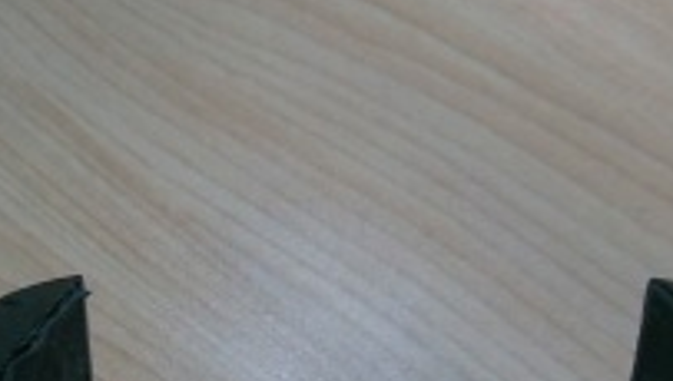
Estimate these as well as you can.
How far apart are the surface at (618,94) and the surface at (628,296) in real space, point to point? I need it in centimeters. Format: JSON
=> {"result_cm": 5.0}
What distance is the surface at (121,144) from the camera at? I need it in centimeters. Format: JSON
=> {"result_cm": 16.2}
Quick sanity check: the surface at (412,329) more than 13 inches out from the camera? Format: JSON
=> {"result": false}
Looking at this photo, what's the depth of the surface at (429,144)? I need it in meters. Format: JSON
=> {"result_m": 0.164}
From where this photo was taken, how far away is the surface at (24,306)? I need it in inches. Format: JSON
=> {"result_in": 3.3}
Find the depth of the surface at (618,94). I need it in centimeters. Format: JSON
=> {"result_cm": 17.3}
